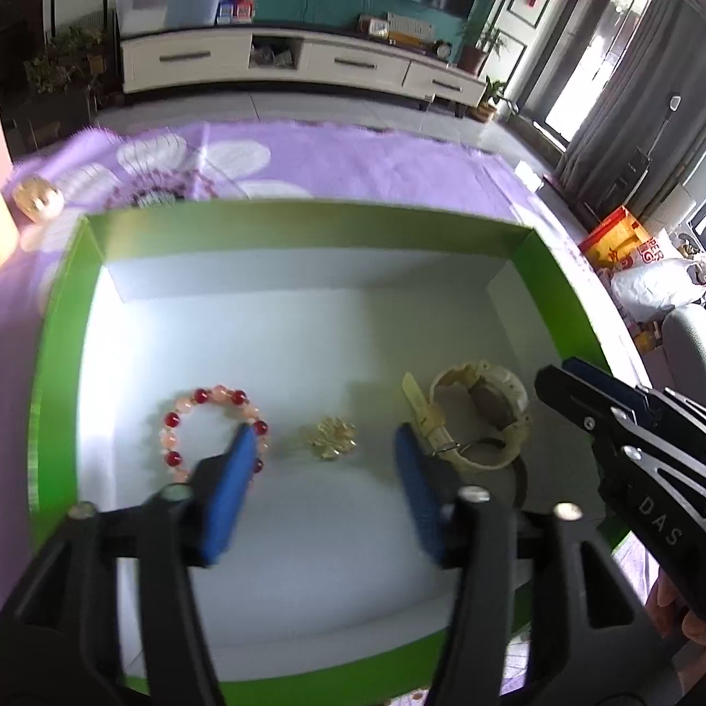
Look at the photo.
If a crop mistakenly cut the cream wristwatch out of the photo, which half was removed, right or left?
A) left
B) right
B
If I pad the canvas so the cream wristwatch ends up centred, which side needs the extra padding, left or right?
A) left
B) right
B
